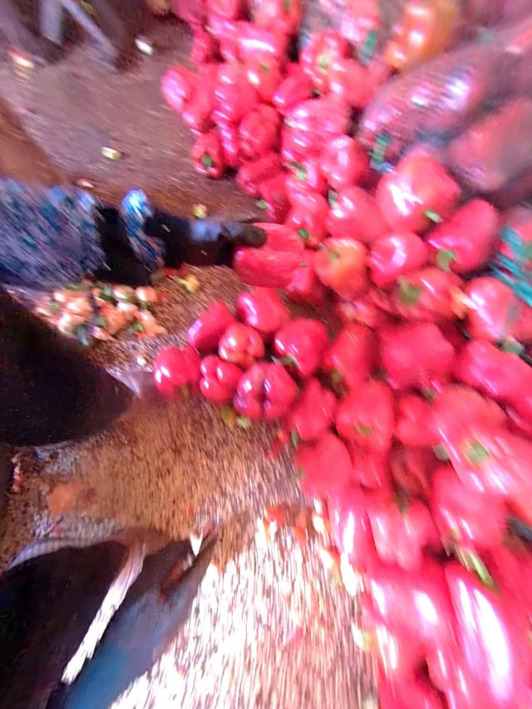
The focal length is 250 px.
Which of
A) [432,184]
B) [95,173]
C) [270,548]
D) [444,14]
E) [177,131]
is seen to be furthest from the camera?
[177,131]

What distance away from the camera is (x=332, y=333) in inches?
19.81

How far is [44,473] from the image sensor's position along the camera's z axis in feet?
1.578

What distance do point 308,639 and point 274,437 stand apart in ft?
1.088

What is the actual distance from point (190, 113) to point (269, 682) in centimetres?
130.3

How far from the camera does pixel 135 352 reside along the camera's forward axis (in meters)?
0.560

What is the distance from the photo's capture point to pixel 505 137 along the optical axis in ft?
1.300

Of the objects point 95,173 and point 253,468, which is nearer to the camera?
point 253,468

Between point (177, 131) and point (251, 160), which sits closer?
point (251, 160)

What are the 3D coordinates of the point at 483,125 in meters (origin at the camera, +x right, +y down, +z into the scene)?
(0.338, -0.356, 0.388)

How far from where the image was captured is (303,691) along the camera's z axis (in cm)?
40.4

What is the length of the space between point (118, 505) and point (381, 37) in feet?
3.515

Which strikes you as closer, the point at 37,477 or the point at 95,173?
the point at 37,477

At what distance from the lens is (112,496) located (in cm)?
47.5

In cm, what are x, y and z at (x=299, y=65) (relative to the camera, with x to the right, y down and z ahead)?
(8.8, -76.8, 66.2)

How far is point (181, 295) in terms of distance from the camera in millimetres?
603

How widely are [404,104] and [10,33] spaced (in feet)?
4.474

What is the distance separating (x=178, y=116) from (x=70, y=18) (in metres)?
0.611

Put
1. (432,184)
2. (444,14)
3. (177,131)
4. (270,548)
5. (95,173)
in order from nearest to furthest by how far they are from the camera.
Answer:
(432,184)
(270,548)
(444,14)
(95,173)
(177,131)

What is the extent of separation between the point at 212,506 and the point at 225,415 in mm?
169

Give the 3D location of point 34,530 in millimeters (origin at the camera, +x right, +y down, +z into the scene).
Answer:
(-417, 317, 449)

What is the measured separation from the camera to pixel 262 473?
0.496 m

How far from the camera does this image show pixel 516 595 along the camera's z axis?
363mm
